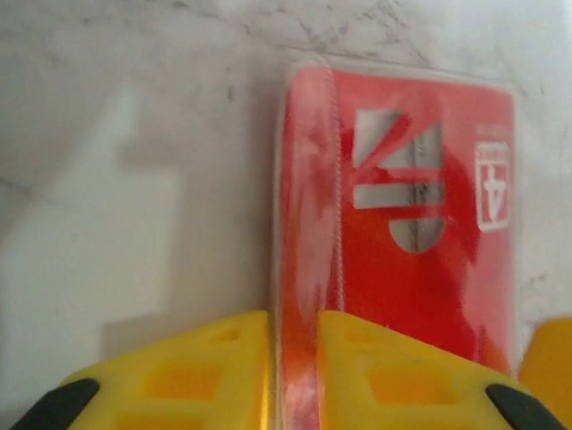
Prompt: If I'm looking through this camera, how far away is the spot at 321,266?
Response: 9.8cm from the camera.

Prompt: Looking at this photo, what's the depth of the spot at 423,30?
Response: Its depth is about 11.1cm.

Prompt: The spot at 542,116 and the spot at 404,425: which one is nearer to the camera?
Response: The spot at 404,425, by the look of it.

